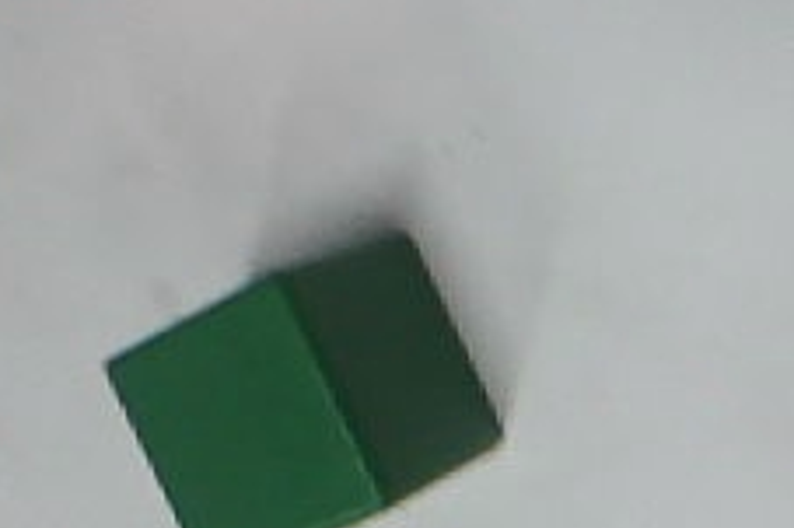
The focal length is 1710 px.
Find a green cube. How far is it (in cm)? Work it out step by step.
Pixel: (313, 400)
Opposite edges: (155, 474), (451, 332)
Size in pixels = √((451 − 155)² + (474 − 332)²) = 328 px
Actual size ≈ 6.4 cm
Distance = focal length × actual size / size in pixels = 1710 × 6.4 / 328 = 33.4 cm
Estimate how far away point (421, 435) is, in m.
0.32
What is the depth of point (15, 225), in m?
0.40
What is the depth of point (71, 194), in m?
0.39
